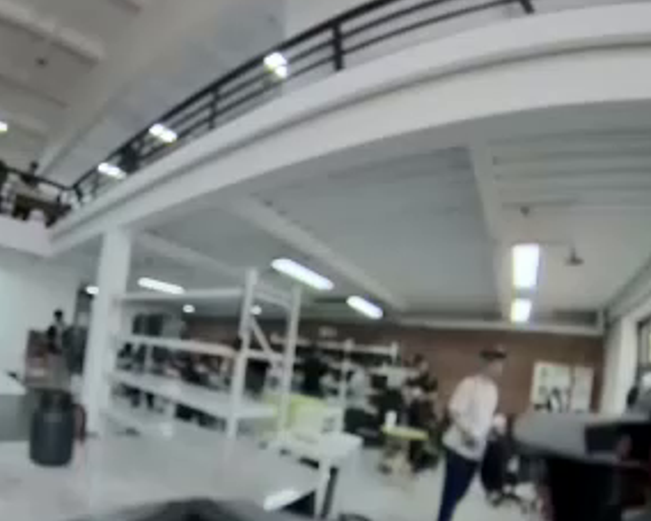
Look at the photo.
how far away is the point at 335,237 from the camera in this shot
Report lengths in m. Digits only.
4.20

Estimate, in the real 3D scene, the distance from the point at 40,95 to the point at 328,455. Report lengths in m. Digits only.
8.11

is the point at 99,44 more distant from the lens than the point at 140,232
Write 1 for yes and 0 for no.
1

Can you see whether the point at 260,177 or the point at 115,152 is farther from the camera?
point at 115,152

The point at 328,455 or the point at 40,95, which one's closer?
point at 328,455

